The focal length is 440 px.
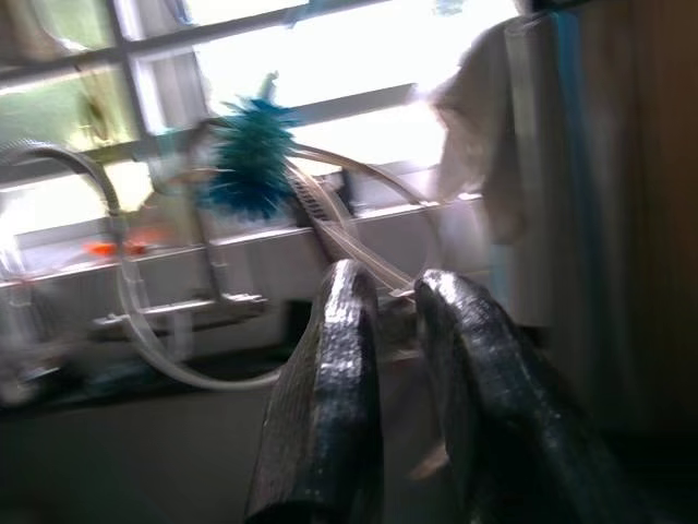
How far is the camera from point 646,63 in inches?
8.66

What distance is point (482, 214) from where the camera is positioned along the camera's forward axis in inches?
13.78

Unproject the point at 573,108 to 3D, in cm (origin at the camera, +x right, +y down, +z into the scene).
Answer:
(12.1, -7.9, 23.4)

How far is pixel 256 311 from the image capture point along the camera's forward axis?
0.474 meters

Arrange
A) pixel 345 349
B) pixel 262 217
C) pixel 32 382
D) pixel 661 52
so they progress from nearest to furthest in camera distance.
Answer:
pixel 345 349
pixel 661 52
pixel 262 217
pixel 32 382

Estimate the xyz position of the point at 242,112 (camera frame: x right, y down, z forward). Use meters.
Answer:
(-0.079, -0.105, 0.322)

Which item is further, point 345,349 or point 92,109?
point 92,109

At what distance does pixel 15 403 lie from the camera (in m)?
0.480

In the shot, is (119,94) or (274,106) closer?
(274,106)

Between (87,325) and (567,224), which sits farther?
(87,325)

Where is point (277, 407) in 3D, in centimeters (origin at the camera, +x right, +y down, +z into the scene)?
(-1.0, 2.2, 6.3)

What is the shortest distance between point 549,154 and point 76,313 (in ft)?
1.694

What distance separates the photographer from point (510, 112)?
25.8cm

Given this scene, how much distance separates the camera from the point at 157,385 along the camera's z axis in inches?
18.59

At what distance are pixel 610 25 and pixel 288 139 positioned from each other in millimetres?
207

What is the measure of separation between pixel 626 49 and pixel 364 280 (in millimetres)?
217

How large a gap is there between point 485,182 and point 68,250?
20.36 inches

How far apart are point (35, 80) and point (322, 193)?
394 millimetres

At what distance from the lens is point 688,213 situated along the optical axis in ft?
0.753

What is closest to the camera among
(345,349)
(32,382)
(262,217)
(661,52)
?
(345,349)

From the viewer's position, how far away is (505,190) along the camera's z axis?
335 millimetres

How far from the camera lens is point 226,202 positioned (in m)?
0.305

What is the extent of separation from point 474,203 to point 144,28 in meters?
0.427
